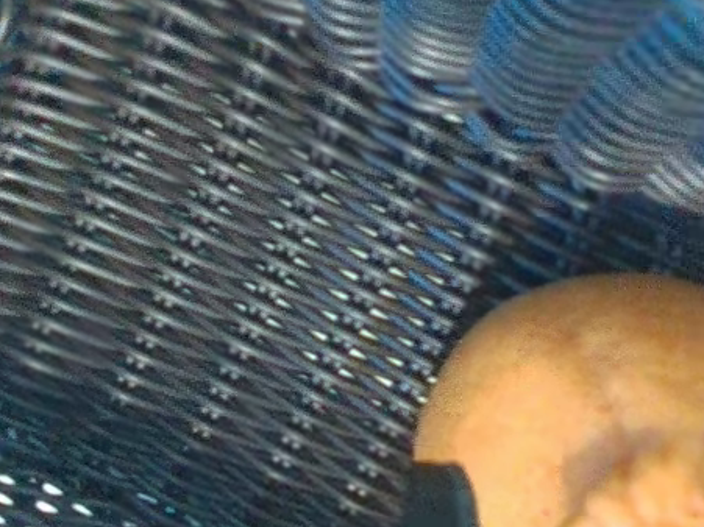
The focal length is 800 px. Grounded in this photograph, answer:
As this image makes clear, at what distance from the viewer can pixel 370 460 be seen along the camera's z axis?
0.255 m

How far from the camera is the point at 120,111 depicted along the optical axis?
245 mm

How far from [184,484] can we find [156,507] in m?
0.013

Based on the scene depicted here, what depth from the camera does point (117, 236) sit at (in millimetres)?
252

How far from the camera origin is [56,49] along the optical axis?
0.785 feet

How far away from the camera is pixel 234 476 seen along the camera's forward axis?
0.261m

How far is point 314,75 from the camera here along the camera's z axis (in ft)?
0.785

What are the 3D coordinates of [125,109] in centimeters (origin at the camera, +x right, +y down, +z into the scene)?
(-7.0, -4.7, 24.5)

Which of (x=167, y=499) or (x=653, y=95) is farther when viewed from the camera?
(x=167, y=499)

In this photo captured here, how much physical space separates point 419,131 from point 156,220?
0.283 ft

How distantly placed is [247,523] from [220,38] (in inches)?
6.10

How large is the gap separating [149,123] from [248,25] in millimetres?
43

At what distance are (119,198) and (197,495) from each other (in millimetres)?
101

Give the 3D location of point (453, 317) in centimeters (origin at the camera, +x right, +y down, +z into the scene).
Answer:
(3.1, 1.7, 24.6)

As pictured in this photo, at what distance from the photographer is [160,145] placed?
0.809ft

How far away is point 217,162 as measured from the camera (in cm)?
24.6

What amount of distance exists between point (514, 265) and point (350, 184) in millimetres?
55

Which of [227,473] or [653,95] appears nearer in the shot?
[653,95]

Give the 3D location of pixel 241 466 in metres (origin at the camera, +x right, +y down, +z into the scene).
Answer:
(-0.036, 0.067, 0.260)

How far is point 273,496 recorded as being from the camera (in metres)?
0.260
